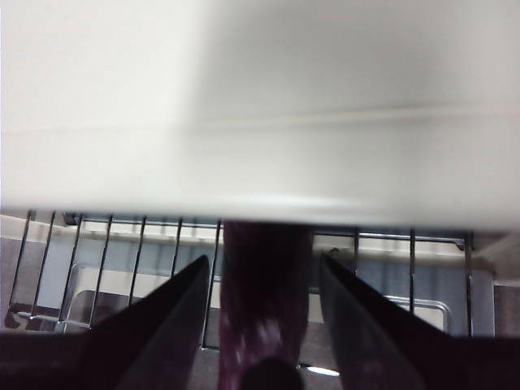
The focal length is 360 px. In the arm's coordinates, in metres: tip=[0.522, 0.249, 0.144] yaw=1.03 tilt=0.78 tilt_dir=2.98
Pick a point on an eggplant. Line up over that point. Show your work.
Eggplant: at (264, 309)
Going straight down, the gripper lands at: (266, 264)
Offset right in the picture ≈ 0.000 m
Offset up in the picture ≈ -0.016 m
Picture right, in the arm's axes = (cos(yaw), sin(yaw)) = (cos(1.03), sin(1.03)) = (0.515, 0.857)
Picture up, in the arm's axes = (-sin(yaw), cos(yaw)) = (-0.857, 0.515)
Move = offset right · picture right + offset up · picture up = 0.000 · (0.515, 0.857) + (-0.016) · (-0.857, 0.515) = (0.014, -0.008) m
New position = tip + move = (0.522, 0.249) + (0.014, -0.008) = (0.536, 0.241) m
Length of the move = √(0.014² + (-0.008)²) = 0.016 m
Lined up already (within 0.02 m)? 0.016 < 0.02, so yes
